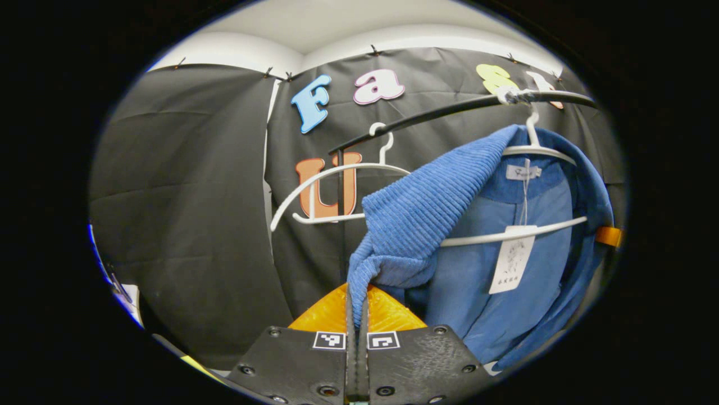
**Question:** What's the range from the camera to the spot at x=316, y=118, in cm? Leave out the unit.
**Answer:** 66.5

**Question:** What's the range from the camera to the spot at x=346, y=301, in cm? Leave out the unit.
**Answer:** 10.2

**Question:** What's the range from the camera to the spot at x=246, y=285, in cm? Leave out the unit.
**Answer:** 62.5

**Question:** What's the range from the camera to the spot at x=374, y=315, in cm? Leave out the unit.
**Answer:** 8.6

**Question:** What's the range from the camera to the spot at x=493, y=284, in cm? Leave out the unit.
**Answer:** 13.3

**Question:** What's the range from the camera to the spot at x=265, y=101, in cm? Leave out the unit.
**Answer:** 68.8

